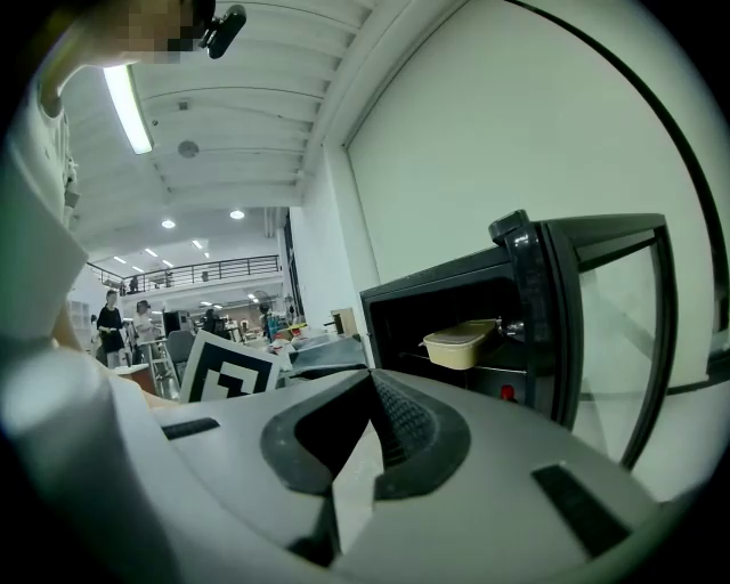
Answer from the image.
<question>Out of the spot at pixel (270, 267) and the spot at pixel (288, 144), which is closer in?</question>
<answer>spot at pixel (288, 144)</answer>
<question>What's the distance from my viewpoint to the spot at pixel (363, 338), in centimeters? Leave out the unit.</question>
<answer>123</answer>
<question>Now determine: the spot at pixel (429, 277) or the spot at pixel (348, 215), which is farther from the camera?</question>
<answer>spot at pixel (348, 215)</answer>
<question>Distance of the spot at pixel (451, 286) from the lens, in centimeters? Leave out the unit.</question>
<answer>21</answer>
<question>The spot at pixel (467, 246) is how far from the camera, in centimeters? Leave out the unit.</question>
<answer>71</answer>
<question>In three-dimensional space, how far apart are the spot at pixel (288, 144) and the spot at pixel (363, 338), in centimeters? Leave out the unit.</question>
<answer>218</answer>
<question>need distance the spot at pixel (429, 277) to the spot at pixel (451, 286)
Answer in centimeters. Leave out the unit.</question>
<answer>4</answer>
